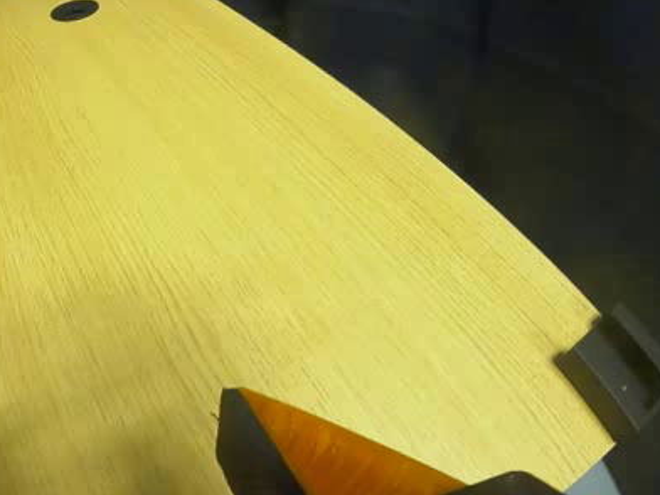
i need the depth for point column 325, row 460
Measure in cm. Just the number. 12.2
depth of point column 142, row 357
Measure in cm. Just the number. 26.5
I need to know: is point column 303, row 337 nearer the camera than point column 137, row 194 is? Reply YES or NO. YES.
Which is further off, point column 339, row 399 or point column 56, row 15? point column 56, row 15
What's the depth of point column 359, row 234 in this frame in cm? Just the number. 33.4
